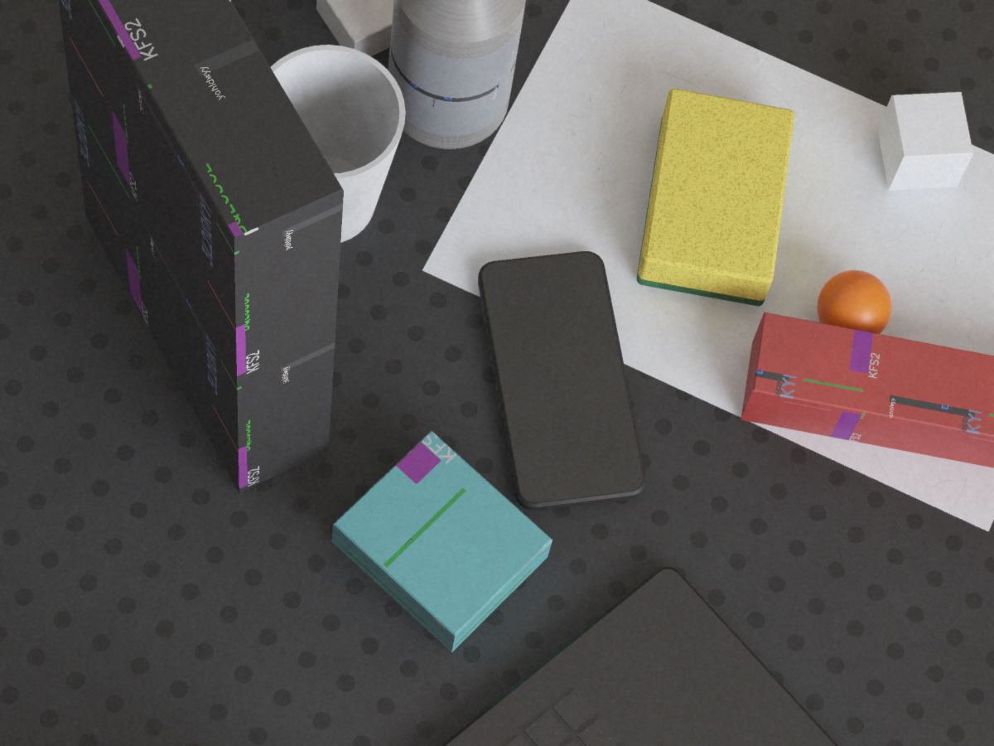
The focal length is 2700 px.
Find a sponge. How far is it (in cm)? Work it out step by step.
Location: (716, 197)
Edge pixels: (702, 295), (732, 99)
Apparent span = sqrt((732 - 702)^2 + (295 - 99)^2) = 198 px
Physical span: about 11.2 cm
Distance = focal length * physical span / apparent span = 2700 * 11.2 / 198 = 152.7 cm
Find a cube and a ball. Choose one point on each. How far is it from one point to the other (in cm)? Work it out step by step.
Cube: pixel (924, 141), depth: about 147.3 cm
Ball: pixel (855, 302), depth: about 143.0 cm
Offset in the image plane: about 9.9 cm
Depth offset = 147.3 - 143.0 = 4.3 cm
Straight-line distance = sqrt(offset in the image plane^2 + depth offset^2) = sqrt(9.9^2 + 4.3^2) = 10.8 cm
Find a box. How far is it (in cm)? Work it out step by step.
Location: (441, 540)
Edge pixels: (378, 481), (504, 598)
Apparent span = sqrt((504 - 378)^2 + (598 - 481)^2) = 172 px
Physical span: about 8.8 cm
Distance = focal length * physical span / apparent span = 2700 * 8.8 / 172 = 138.1 cm
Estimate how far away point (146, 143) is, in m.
1.217
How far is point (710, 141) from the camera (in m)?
1.471
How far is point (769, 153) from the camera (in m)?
1.471
